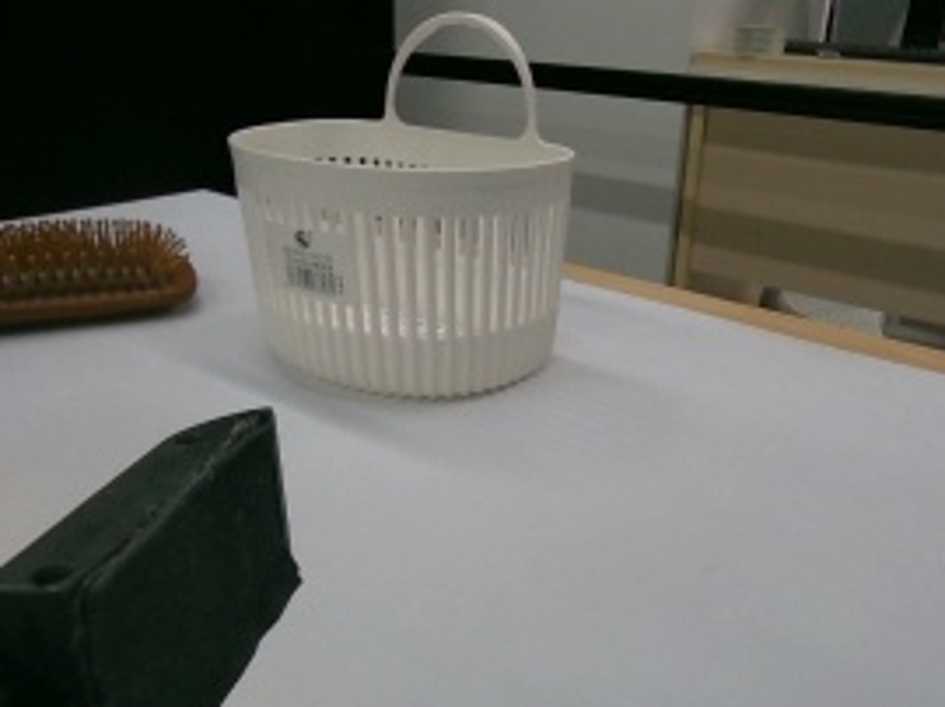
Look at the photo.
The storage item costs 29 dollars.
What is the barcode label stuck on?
The front of the white basket
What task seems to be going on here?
Possibly putting a hairbrush into a basket
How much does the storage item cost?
29 dollars
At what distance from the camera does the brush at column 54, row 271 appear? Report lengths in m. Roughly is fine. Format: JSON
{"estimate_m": 0.40}
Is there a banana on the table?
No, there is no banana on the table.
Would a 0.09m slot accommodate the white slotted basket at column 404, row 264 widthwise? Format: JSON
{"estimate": false}
